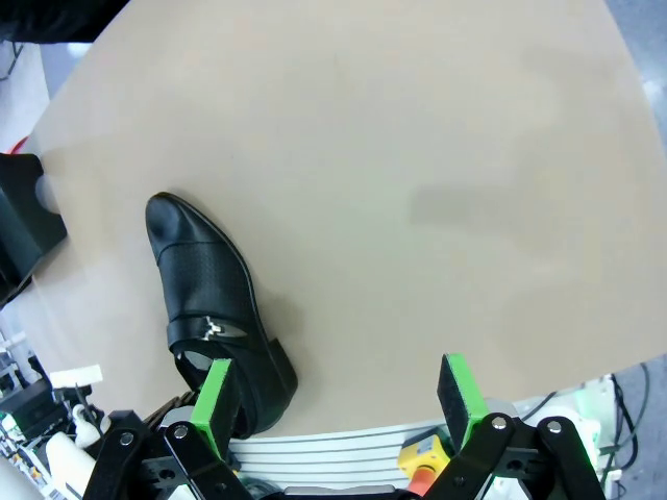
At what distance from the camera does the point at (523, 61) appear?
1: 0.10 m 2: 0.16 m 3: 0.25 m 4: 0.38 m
3
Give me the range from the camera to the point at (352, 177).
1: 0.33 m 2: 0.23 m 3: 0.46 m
1
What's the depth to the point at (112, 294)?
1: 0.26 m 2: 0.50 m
2
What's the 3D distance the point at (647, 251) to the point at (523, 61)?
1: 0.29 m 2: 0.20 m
2
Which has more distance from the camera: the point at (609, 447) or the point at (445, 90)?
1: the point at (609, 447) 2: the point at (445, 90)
1
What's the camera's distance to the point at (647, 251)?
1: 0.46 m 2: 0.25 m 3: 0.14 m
2
